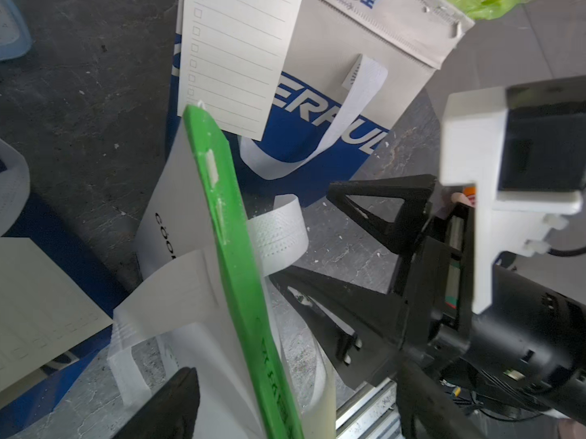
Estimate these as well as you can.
From the camera's view, to which side is the lined receipt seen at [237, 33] displaced from the gripper, right or left?
Left
If the lined receipt were moved farther out on its current side of the gripper, which way would it go in the image, left or right?
Left
